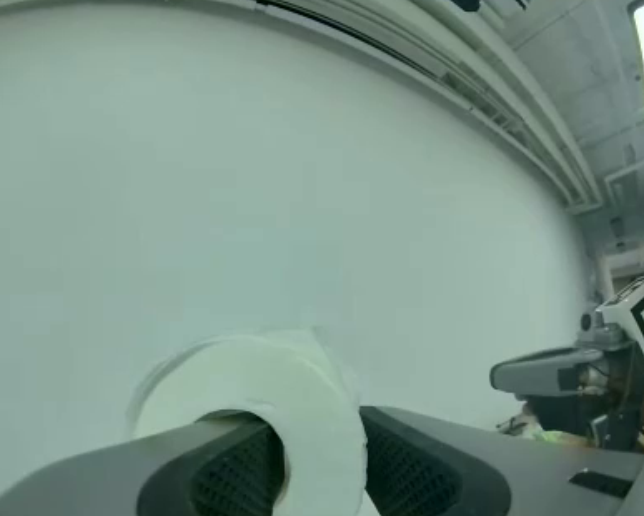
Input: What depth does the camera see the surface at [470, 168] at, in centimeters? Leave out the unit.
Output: 141.1
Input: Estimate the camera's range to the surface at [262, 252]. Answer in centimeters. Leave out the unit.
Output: 65.5
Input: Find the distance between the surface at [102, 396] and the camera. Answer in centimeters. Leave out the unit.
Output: 38.2
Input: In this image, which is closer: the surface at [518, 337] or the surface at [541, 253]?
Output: surface at [518, 337]
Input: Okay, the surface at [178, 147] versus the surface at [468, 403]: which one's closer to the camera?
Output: surface at [178, 147]
